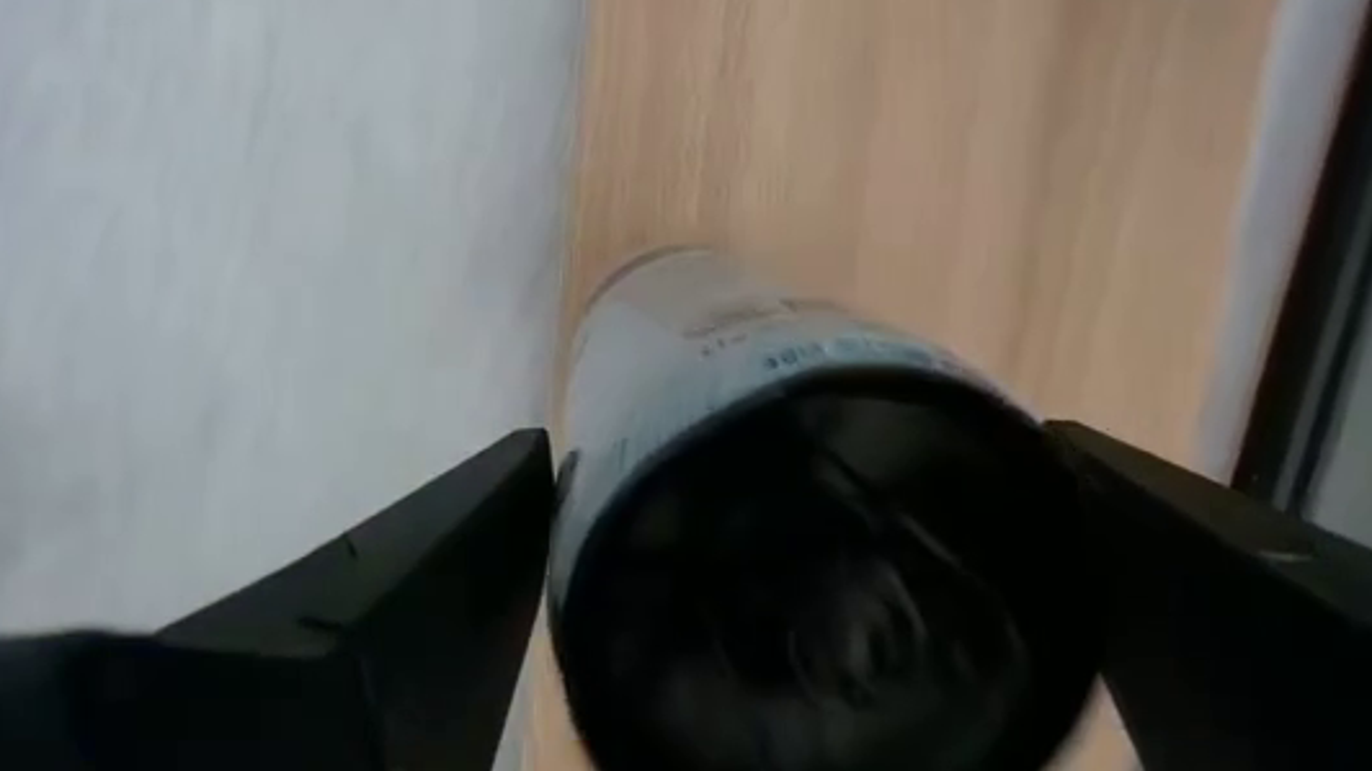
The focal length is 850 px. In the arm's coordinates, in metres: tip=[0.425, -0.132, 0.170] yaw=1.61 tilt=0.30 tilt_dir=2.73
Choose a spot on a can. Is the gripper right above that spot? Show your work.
Can: at (821, 586)
Where the gripper would land: (797, 481)
Offset right in the picture ≈ -0.002 m
Offset up in the picture ≈ -0.005 m
Picture right, in the arm's axes = (cos(yaw), sin(yaw)) = (cos(1.61), sin(1.61)) = (-0.039, 0.999)
Picture up, in the arm's axes = (-sin(yaw), cos(yaw)) = (-0.999, -0.039)
Move = offset right × picture right + offset up × picture up = -0.002 × (-0.039, 0.999) + (-0.005) × (-0.999, -0.039) = (0.005, -0.002) m
Goal = tip + move = (0.425, -0.132) + (0.005, -0.002) = (0.430, -0.134) m
Length of the move = √(0.005² + (-0.002)²) = 0.005 m
Lined up (within 0.02 m)? 0.005 < 0.02, so yes
